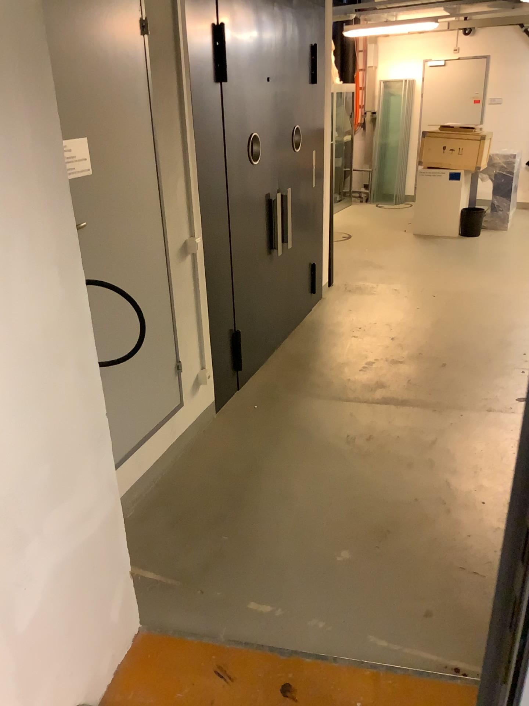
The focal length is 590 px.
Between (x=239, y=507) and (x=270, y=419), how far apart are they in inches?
34.6

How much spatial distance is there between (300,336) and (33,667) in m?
3.64

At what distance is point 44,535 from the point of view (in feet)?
4.72

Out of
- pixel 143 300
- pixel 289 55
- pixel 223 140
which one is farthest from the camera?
pixel 289 55

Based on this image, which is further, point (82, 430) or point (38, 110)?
point (82, 430)

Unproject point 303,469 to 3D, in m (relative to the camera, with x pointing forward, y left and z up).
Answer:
(3.17, -0.21, -0.67)

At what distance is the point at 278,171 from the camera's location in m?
4.43

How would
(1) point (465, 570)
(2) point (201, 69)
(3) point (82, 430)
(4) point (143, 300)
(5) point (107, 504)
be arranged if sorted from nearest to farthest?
(3) point (82, 430) → (5) point (107, 504) → (1) point (465, 570) → (4) point (143, 300) → (2) point (201, 69)

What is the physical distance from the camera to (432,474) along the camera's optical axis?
306 cm

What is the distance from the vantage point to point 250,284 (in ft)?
13.3

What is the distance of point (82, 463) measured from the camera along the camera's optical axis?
1.61m

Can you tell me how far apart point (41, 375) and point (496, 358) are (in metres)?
3.76

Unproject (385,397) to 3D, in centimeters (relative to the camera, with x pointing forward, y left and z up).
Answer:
(387, -81, -34)

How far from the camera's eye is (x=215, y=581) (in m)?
2.41

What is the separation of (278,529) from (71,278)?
167 centimetres

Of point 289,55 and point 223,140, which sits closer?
point 223,140

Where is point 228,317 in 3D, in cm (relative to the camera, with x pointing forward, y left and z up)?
(376, 22, 18)

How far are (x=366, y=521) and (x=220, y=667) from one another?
3.60ft

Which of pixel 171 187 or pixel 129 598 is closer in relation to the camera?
pixel 129 598

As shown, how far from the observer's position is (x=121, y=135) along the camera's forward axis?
2.45 metres

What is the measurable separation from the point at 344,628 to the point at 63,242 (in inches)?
66.6

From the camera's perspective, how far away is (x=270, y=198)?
14.1ft

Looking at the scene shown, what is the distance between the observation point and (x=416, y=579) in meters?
2.41
